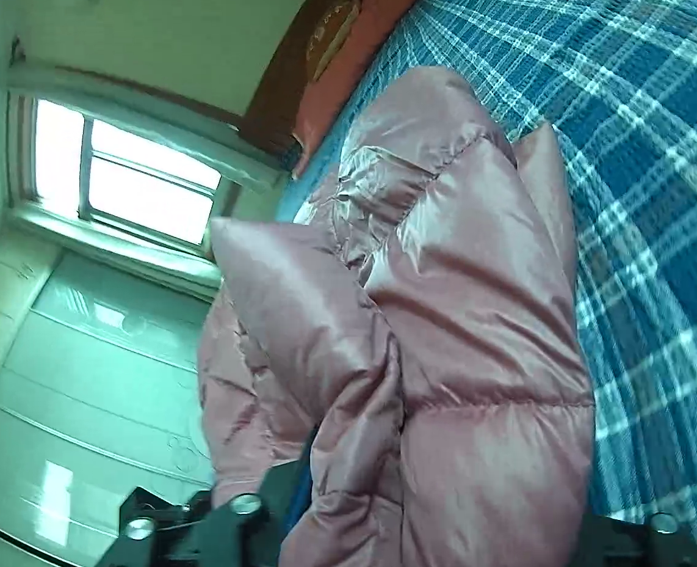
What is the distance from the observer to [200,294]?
2.506 meters

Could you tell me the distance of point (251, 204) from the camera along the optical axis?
210.3 centimetres

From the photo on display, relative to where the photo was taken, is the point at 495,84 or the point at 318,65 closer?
the point at 495,84

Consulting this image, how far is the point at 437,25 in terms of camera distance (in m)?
0.426

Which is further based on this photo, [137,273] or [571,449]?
[137,273]

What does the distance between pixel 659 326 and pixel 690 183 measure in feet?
0.137

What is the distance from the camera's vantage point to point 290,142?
1741 millimetres

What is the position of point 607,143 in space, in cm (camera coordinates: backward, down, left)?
(-9.9, -5.2, -8.5)

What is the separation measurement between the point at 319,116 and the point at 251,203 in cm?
96.2

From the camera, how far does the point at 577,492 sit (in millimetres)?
52

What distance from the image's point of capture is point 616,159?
9.4 cm

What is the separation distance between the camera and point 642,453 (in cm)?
5.6

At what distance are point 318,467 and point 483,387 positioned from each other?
1.52 inches

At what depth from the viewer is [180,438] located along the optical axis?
1955mm

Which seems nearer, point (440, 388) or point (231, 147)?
point (440, 388)

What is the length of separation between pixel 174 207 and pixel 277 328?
256.4 cm

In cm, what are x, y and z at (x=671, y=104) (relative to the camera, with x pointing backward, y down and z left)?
(-7.5, -6.3, -9.7)
